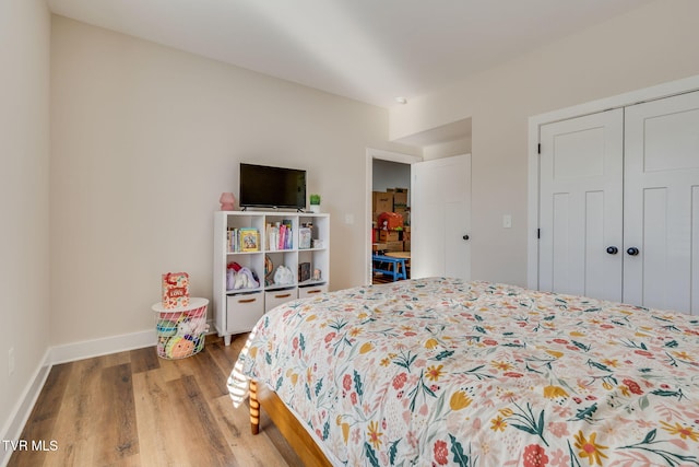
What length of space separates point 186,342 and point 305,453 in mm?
1725

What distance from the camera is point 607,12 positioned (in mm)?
2395

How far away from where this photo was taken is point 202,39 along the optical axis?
2789 millimetres

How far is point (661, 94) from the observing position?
2.28 m

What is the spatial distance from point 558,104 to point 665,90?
66 centimetres

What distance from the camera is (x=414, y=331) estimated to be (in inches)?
47.3

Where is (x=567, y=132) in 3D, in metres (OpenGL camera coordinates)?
(1.78, 0.82, -2.76)

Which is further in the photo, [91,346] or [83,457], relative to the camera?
[91,346]

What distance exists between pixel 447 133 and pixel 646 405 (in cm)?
371

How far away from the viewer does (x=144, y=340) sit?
9.28 feet

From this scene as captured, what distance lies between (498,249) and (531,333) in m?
2.16

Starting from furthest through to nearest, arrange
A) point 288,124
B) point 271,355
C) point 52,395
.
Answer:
point 288,124, point 52,395, point 271,355

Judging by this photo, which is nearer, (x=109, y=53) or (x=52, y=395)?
(x=52, y=395)

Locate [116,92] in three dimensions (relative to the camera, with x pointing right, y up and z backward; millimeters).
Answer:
(-1862, 1125, -2699)

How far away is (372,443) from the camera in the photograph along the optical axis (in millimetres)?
934

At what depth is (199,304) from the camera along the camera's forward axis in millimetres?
2721

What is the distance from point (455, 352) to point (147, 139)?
2.94 metres

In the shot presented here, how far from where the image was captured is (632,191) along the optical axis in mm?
2443

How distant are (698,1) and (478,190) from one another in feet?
6.12

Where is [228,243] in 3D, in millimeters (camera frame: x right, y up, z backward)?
(-1048, -85, -2936)

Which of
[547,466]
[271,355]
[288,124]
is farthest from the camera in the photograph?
[288,124]

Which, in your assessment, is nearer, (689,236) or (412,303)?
(412,303)

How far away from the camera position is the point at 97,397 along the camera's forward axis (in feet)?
6.57
